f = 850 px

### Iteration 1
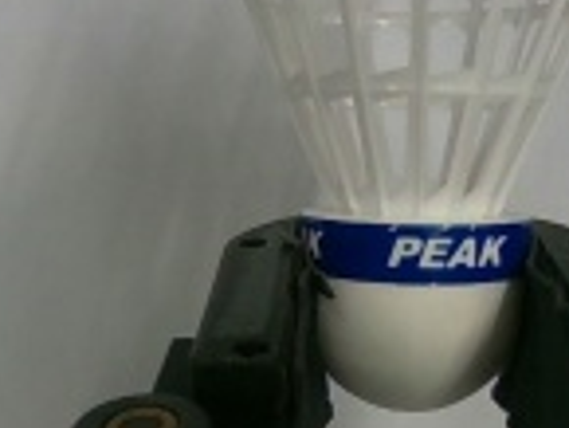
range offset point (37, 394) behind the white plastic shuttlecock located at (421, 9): 10 cm
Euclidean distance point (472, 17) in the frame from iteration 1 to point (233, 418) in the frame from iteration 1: 4 cm
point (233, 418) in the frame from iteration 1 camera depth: 7 cm

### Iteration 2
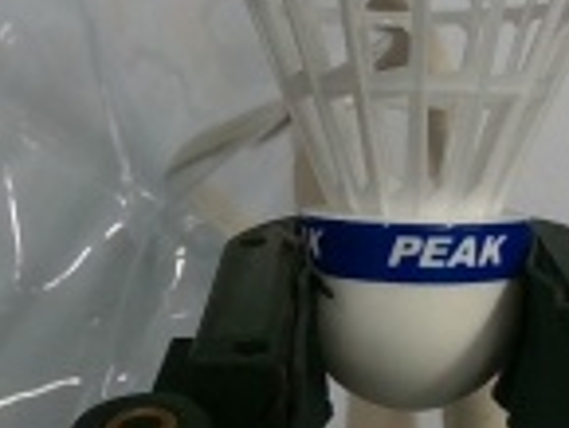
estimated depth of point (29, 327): 31 cm

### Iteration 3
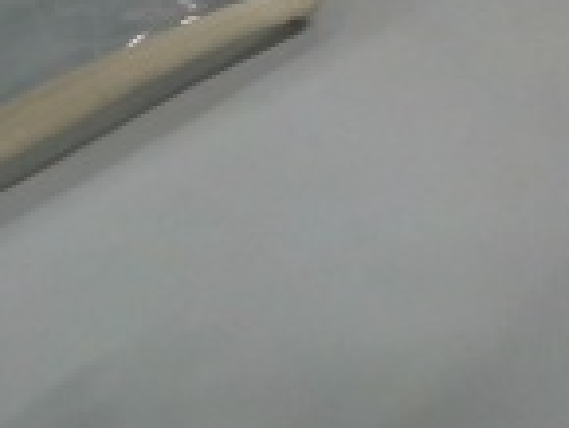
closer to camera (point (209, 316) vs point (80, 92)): point (209, 316)
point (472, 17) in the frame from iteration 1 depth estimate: 7 cm
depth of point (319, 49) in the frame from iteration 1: 7 cm
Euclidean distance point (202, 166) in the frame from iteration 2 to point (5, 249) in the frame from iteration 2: 8 cm
